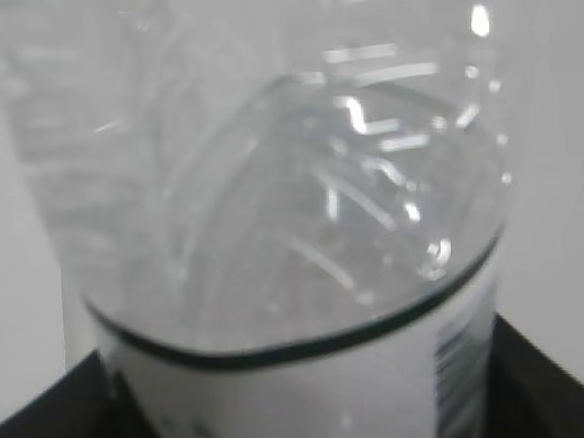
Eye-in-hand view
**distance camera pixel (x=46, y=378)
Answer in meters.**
Looks like 0.477 meters.

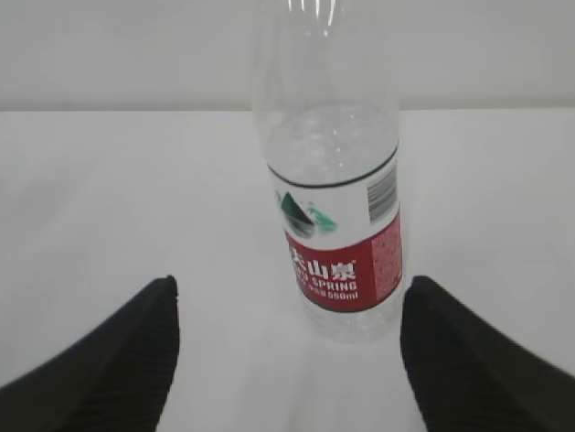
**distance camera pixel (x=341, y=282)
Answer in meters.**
Looks like 0.226 meters.

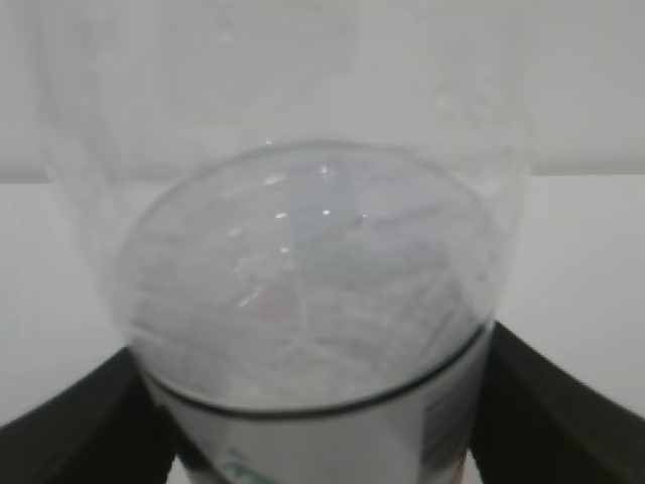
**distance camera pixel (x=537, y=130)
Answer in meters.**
Looks like 0.314 meters.

